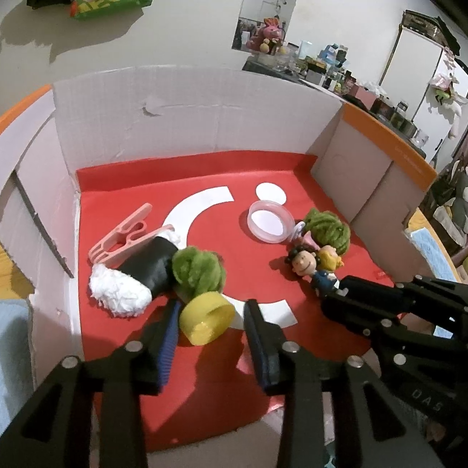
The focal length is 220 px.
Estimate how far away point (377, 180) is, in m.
0.166
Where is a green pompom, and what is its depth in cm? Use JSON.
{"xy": [199, 273], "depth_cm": 11.5}
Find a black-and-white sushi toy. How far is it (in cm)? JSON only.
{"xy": [136, 280], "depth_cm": 11.8}
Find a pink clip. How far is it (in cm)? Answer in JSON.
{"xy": [128, 238], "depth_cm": 14.2}
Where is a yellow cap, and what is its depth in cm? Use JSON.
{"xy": [207, 318], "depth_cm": 10.4}
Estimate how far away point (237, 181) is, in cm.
21.3
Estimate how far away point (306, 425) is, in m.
0.041
